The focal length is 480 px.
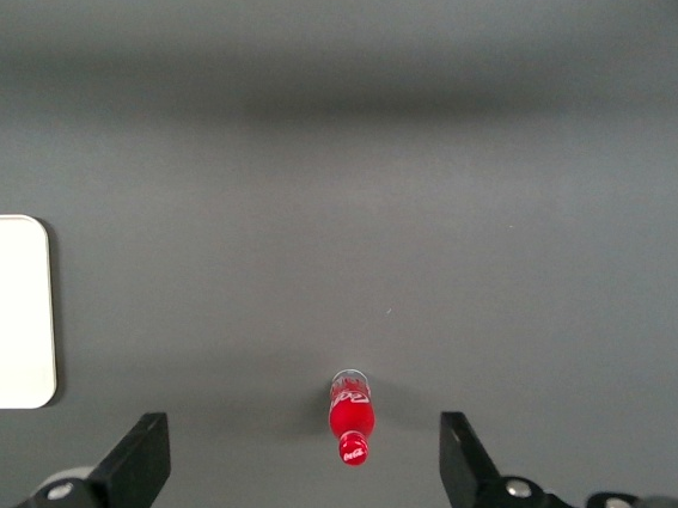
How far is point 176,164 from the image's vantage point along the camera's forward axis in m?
0.619

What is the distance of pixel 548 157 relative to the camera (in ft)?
2.046

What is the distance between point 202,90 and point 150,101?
0.229 feet

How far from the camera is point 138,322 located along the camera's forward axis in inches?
24.62

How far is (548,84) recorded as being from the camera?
622mm

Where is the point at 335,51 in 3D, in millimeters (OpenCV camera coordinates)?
(-5, -262, 619)

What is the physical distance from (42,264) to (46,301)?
0.161 feet

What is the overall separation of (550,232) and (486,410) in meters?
0.250

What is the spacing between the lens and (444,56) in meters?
0.621

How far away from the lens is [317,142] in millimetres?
622

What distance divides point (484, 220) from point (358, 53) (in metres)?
0.273

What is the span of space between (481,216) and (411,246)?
0.098 m

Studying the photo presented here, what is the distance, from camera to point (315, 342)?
0.628m

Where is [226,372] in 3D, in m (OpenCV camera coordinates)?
(-0.150, 0.158, 0.629)

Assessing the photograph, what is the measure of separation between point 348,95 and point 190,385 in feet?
1.436

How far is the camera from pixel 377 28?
61.8cm

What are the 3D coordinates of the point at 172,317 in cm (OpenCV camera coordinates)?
(-22.1, 8.4, 62.5)

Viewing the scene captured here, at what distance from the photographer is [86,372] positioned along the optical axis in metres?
0.629
